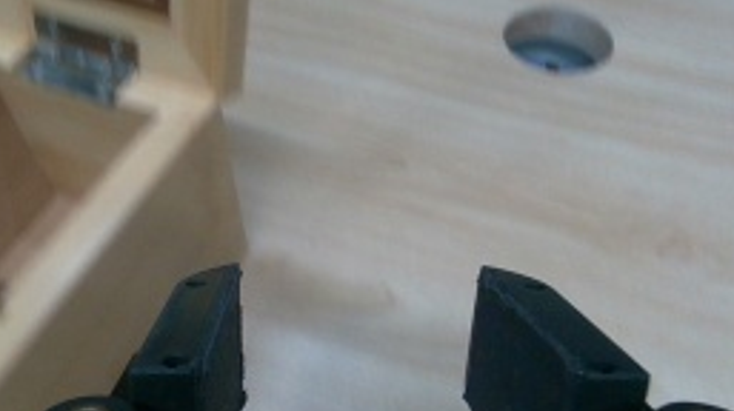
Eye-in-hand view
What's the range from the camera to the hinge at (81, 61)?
about 180 mm
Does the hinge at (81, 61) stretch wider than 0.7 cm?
yep
